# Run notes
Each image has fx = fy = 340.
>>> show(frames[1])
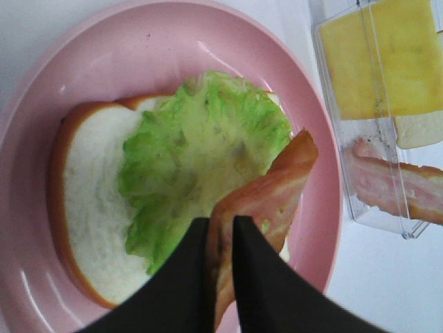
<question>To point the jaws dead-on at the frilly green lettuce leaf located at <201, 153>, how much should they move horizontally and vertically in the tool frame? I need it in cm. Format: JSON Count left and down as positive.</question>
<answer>{"left_cm": 0.8, "down_cm": -1.2}</answer>
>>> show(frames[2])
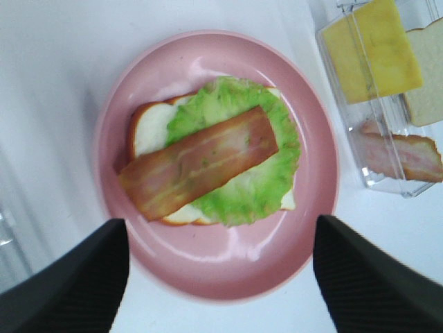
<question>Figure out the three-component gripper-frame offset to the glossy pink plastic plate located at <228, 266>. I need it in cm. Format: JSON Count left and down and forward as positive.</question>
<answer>{"left_cm": -0.9, "down_cm": 11.5, "forward_cm": 12.6}</answer>
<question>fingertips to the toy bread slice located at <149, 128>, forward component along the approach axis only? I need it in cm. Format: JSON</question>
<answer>{"estimate_cm": 13.0}</answer>
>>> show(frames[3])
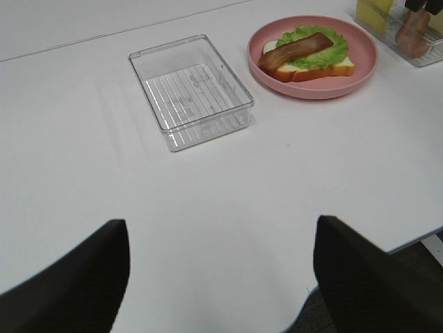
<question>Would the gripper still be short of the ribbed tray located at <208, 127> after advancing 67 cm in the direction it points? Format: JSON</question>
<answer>{"estimate": false}</answer>
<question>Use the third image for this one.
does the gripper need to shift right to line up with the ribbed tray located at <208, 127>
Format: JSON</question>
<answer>{"estimate": false}</answer>
